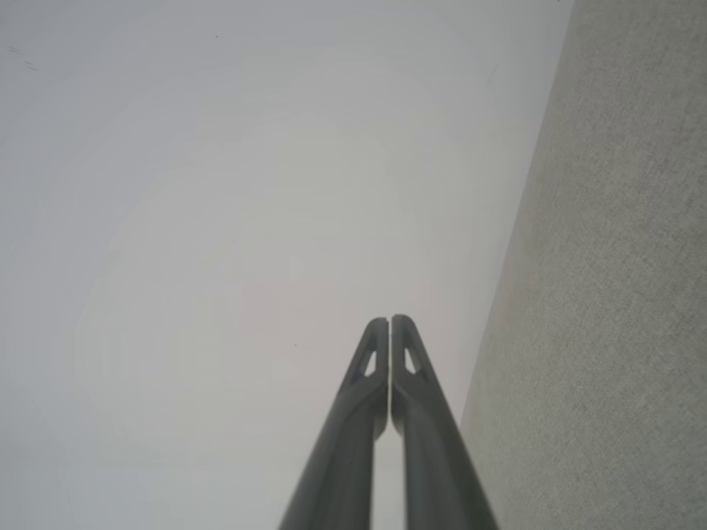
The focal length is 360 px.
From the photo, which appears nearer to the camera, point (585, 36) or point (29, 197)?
point (585, 36)

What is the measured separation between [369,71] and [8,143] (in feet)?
1.793

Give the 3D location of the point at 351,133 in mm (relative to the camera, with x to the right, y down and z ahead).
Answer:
(-2, -192, 534)

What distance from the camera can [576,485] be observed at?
0.238 m

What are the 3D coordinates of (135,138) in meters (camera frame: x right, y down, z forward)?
(-0.320, -0.188, 0.558)

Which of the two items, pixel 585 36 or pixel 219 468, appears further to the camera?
pixel 219 468

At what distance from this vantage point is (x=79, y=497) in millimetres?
919

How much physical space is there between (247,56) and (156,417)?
842 millimetres

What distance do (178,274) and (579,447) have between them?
2.165 feet

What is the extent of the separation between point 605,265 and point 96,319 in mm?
852

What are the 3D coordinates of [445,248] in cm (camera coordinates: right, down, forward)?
(15.9, -2.9, 62.0)

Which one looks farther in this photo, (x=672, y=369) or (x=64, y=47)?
(x=64, y=47)

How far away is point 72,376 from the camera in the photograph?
2.772 feet

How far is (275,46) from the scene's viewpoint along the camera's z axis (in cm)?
48.6

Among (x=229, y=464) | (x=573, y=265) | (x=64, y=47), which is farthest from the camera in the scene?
(x=229, y=464)

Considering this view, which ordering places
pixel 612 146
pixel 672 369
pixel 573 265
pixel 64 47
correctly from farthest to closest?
pixel 64 47, pixel 573 265, pixel 612 146, pixel 672 369

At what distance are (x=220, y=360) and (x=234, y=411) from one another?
0.563 feet

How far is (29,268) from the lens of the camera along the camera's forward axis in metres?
0.685

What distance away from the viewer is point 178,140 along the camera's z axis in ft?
1.830

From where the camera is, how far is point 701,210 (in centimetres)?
14.3

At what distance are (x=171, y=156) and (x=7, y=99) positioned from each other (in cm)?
22.8

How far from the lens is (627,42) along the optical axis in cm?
19.7

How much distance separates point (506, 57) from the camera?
452 mm
